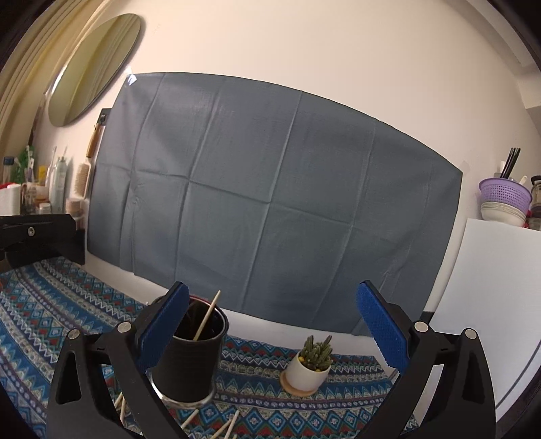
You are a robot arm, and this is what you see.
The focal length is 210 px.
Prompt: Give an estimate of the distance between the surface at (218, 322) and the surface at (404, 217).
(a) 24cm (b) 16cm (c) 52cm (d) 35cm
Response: (c)

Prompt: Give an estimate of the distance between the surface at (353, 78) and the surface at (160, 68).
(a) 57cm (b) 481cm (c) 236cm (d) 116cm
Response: (a)

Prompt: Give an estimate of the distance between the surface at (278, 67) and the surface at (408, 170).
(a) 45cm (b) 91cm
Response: (a)

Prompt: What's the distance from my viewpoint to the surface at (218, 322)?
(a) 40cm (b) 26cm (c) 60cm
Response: (b)

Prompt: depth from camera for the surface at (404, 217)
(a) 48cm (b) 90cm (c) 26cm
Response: (a)

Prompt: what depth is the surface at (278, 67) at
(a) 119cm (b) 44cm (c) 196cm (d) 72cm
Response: (b)

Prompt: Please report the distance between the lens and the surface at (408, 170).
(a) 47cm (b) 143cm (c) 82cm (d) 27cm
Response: (a)

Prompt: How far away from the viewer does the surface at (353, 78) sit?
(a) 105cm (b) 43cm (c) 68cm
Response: (b)

